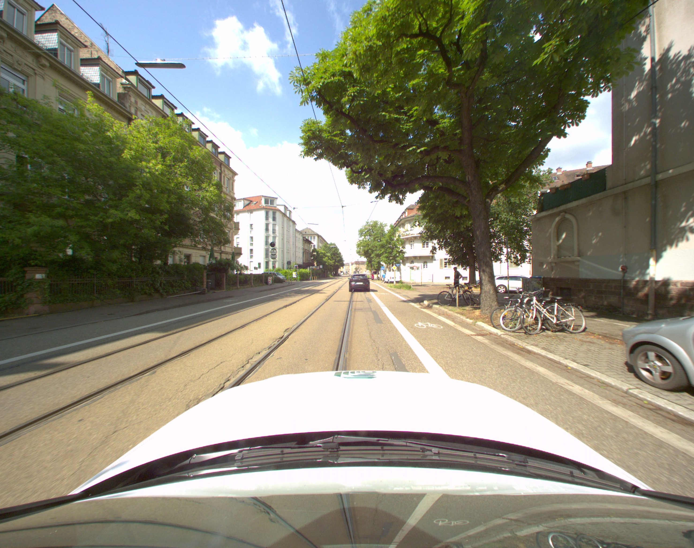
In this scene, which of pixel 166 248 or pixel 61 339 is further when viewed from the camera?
pixel 166 248

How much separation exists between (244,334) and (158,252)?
11935 millimetres

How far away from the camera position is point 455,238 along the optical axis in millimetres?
24225

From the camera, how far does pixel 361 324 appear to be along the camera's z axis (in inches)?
309

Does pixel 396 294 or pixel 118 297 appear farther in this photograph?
pixel 396 294

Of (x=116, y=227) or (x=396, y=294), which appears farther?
(x=396, y=294)

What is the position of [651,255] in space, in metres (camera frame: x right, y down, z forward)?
(8.75, -0.48, 7.58)

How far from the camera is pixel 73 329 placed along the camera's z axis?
24.7 ft

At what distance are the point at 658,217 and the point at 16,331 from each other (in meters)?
18.4

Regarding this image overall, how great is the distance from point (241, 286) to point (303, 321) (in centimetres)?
2003

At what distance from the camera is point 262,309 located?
435 inches

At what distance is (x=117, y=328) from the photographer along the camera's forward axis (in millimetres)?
7590

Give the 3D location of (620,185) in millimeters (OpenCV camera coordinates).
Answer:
(8853, -2831, 8568)

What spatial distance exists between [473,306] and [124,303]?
16517 mm

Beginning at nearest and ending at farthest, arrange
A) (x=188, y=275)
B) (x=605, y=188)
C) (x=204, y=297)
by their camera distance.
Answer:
(x=605, y=188), (x=204, y=297), (x=188, y=275)

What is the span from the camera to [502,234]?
71.3 ft

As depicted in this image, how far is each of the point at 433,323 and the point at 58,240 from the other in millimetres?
14058

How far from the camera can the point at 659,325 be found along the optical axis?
11.4 ft

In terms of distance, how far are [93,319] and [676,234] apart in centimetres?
1821

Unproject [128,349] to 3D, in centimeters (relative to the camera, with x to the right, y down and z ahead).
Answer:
(-455, 155, 527)

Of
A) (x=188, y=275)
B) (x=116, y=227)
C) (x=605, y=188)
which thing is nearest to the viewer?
(x=605, y=188)

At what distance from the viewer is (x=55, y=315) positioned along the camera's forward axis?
30.8 ft

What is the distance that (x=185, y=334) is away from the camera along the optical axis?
21.9 feet
